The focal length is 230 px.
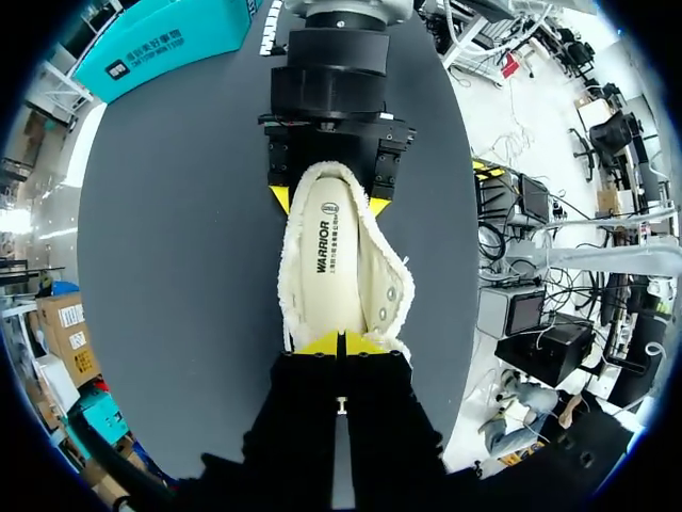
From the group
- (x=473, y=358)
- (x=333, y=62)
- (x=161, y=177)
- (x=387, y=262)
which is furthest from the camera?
(x=473, y=358)

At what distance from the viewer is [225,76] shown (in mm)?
223

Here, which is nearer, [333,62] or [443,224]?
[333,62]

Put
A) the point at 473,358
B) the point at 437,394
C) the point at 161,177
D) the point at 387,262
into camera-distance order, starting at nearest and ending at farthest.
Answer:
the point at 387,262
the point at 161,177
the point at 437,394
the point at 473,358

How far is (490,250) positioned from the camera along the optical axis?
952 mm

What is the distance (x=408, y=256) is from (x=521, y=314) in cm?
91.9

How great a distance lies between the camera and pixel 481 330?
94.8 centimetres

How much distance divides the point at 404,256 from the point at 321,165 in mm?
135

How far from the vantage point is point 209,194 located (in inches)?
8.92

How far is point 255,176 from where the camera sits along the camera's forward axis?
233 millimetres

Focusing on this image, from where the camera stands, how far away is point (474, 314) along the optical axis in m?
0.264

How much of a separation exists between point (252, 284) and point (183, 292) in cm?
9.7

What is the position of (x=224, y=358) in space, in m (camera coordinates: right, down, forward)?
(-0.148, 0.135, 0.229)

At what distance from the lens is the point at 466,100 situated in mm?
1111

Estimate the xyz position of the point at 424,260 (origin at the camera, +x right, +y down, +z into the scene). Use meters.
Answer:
(0.096, 0.012, 0.255)

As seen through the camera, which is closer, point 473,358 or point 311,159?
point 311,159

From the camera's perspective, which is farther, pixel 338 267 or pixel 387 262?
pixel 338 267

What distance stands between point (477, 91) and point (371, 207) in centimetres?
176.4

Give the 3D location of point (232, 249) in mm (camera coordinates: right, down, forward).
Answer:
(-123, -2, 231)

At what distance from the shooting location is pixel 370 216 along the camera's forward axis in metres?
0.200

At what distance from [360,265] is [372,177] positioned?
0.102 metres

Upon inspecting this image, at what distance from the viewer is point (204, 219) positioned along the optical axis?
0.226 meters

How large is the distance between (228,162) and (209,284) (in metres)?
0.145
